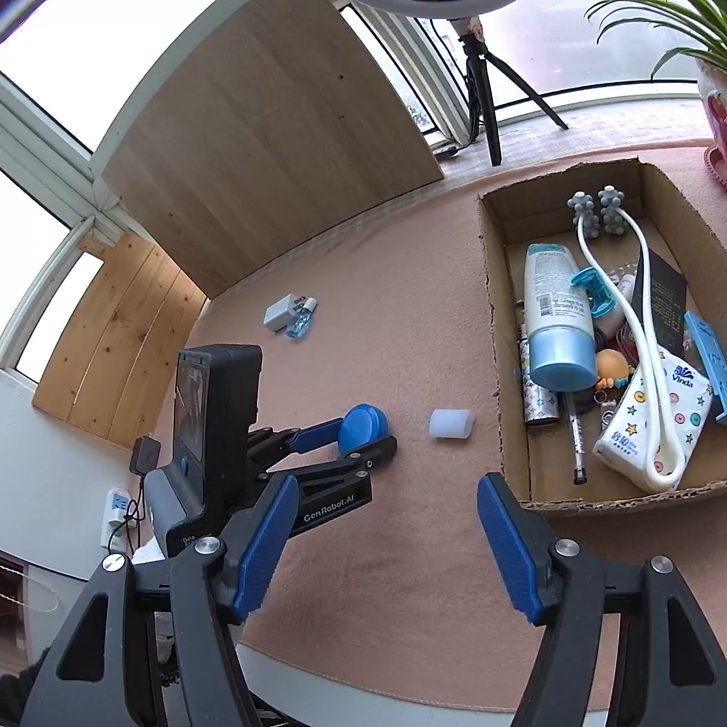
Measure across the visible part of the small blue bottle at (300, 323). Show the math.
Real size ≈ 5.4 cm
Opposite edges: (291, 337), (316, 300)
Size in the image = sqrt((316 - 291)^2 + (337 - 300)^2) = 45 px
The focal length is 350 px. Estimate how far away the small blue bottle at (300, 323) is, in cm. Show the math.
Depth = focal length * real size / size in the image = 350 * 5.4 / 45 = 42.0 cm
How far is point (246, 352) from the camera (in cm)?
14.9
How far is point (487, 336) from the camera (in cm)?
25.5
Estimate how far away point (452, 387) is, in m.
0.252
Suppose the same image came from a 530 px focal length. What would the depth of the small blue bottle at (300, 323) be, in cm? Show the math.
Depth = focal length * real size / size in the image = 530 * 5.4 / 45 = 63.6 cm
